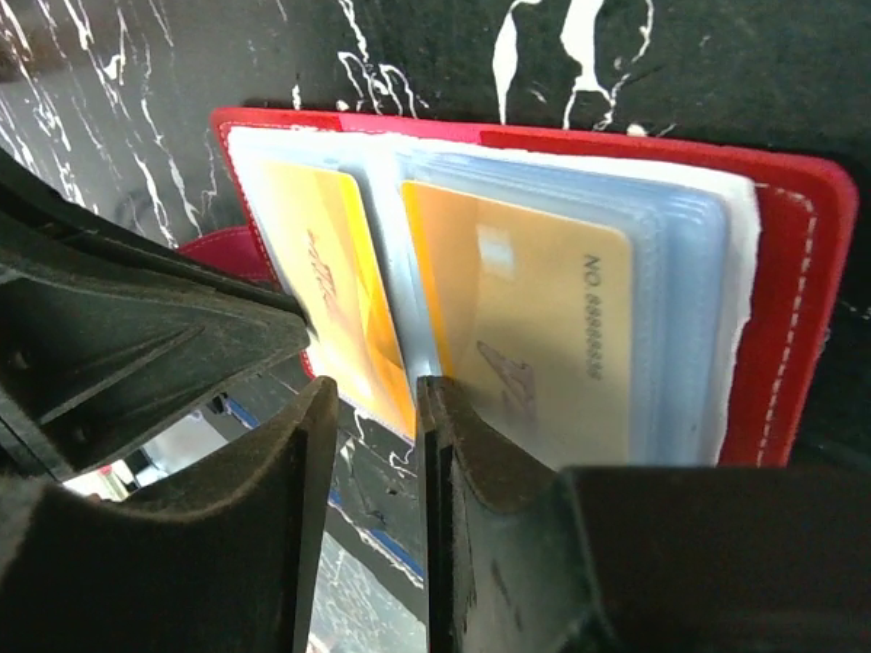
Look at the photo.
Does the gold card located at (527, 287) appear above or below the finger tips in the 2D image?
above
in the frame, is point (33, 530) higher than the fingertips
no
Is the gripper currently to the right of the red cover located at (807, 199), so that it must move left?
no
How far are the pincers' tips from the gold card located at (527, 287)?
about 5.9 cm
